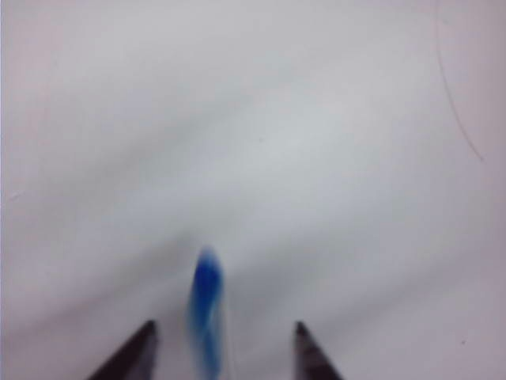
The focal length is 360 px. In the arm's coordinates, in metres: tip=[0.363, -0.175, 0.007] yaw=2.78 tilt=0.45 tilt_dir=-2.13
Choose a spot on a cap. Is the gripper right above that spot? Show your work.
Cap: pixel (207, 304)
Going straight down, the gripper lands at: (225, 272)
Error right in the picture: about -0.007 m
Error up in the picture: about -0.013 m
Picture right, in the arm's axes = (cos(yaw), sin(yaw)) = (cos(2.78), sin(2.78)) = (-0.935, 0.354)
Picture up, in the arm's axes = (-sin(yaw), cos(yaw)) = (-0.354, -0.935)
Move = error right * picture right + error up * picture up = -0.007 * (-0.935, 0.354) + (-0.013) * (-0.354, -0.935) = (0.011, 0.010) m
Target = tip + move = (0.363, -0.175) + (0.011, 0.010) = (0.374, -0.165) m
Distance to move = sqrt(0.011^2 + 0.010^2) = 0.015 m
Lined up (within 0.02 m)? 0.015 < 0.02, so yes
